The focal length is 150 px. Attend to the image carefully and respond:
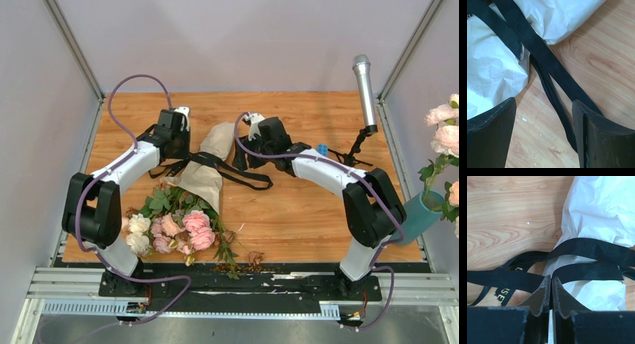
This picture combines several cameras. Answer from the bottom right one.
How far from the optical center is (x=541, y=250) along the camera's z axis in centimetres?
22.9

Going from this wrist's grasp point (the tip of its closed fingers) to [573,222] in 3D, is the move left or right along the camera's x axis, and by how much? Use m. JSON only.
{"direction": "right", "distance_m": 0.026}

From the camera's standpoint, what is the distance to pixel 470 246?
220mm

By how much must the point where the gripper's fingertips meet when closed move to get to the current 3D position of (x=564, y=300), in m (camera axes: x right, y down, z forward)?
(0.007, 0.004, -0.062)

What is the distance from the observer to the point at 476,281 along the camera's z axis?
0.22m

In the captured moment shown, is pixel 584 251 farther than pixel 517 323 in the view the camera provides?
Yes

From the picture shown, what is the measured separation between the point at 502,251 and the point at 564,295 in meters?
0.16

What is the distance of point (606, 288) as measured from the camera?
8.32 inches

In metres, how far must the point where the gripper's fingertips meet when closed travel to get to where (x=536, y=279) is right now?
0.08

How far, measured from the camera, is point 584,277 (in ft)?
0.60

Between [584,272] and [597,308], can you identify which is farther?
[597,308]

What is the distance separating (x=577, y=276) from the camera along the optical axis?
0.18 meters

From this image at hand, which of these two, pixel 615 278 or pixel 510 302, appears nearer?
pixel 615 278

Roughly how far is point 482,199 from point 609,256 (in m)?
0.19

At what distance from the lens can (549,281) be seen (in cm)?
12.6

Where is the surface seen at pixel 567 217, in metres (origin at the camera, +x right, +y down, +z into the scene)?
(0.021, -0.055, 0.196)

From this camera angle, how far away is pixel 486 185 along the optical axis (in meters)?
0.21

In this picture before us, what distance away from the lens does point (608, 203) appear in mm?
187

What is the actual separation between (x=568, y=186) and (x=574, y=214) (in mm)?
63

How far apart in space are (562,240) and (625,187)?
0.325 feet

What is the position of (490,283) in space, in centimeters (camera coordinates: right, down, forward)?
(-8.9, 3.5, 22.5)

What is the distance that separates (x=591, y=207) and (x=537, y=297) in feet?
0.46

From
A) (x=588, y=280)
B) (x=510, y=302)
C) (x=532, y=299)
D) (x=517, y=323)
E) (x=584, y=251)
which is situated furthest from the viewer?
(x=510, y=302)

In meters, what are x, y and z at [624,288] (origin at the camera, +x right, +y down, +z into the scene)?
(0.110, 0.042, 0.224)

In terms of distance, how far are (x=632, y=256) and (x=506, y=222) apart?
0.20 meters

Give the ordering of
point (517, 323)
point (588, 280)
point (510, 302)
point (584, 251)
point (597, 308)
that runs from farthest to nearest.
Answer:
point (510, 302) → point (597, 308) → point (588, 280) → point (584, 251) → point (517, 323)

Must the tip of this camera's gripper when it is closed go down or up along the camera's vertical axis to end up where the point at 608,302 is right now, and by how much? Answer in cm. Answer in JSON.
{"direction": "down", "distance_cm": 4.2}
